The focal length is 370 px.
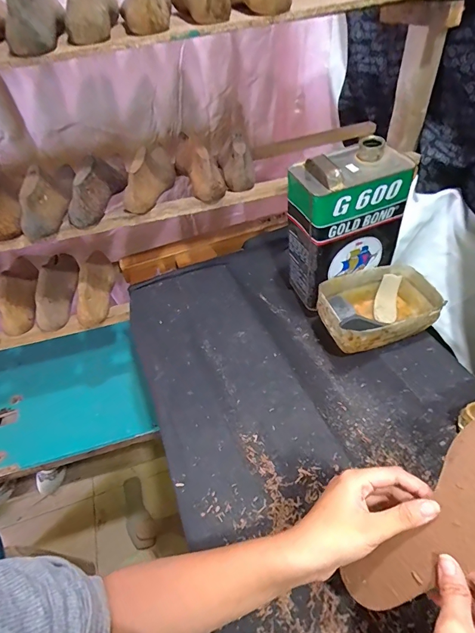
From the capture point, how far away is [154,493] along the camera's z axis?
1.347m

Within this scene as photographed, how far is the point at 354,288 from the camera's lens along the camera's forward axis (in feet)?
2.144

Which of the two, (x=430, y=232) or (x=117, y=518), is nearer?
(x=430, y=232)

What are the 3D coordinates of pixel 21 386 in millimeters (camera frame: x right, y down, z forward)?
(-561, 182, 950)

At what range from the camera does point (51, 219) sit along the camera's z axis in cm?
60.7

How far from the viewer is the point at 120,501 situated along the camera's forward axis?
4.323ft

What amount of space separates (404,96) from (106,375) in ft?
3.027

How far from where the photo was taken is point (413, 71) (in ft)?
2.231

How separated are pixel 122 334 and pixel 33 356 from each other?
0.247 metres

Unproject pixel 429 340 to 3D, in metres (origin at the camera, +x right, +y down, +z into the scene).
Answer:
(0.319, 0.039, 0.608)

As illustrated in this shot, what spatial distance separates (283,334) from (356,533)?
40.2 cm

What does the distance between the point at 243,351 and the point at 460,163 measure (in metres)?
0.538

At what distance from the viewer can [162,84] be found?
0.819m

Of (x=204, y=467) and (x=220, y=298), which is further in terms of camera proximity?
(x=220, y=298)

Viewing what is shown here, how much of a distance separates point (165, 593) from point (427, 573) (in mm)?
217

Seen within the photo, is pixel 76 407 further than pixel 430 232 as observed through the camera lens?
Yes

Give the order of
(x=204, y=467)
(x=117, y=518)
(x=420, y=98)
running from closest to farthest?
(x=204, y=467), (x=420, y=98), (x=117, y=518)

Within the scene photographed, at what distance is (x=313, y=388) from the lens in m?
0.574

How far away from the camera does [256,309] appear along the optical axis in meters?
0.715

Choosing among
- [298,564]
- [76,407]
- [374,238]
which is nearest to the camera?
[298,564]

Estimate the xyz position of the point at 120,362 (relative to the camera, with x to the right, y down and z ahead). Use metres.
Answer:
(-0.310, 0.121, 0.970)

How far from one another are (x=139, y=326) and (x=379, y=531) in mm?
526

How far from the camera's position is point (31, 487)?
1.133 metres
